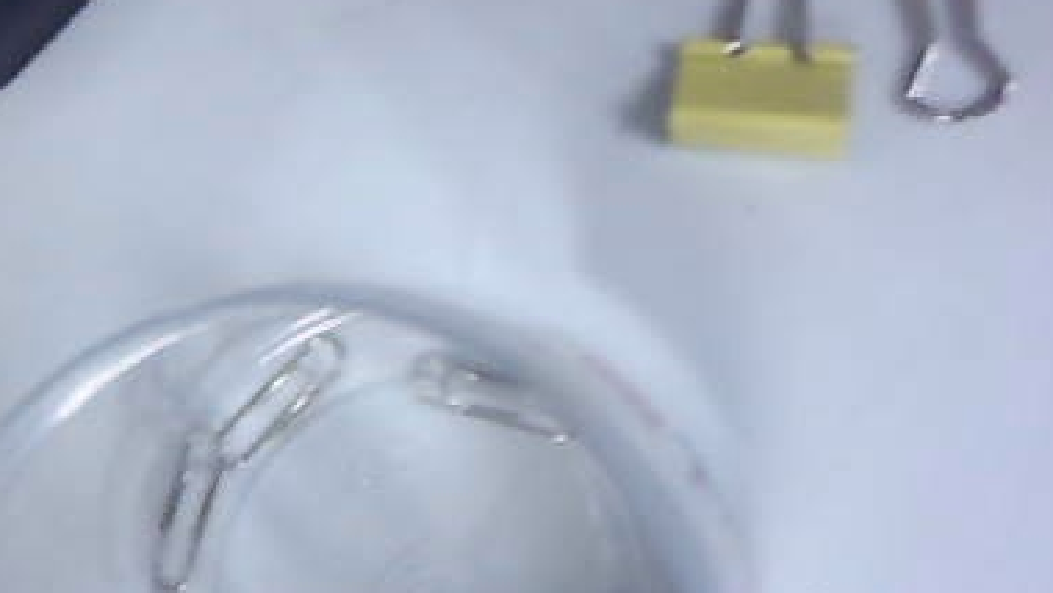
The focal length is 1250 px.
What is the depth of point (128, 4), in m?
0.219
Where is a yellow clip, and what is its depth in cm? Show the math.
Location: (757, 98)
Edges: (675, 86), (849, 101)
Size in the image = √((849 − 675)² + (101 − 86)²) = 175 px
True size ≈ 2.5 cm
Depth = focal length × true size ÷ size in the image = 1250 × 2.5 ÷ 175 = 17.9 cm
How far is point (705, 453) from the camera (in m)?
0.194
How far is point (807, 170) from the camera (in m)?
0.192
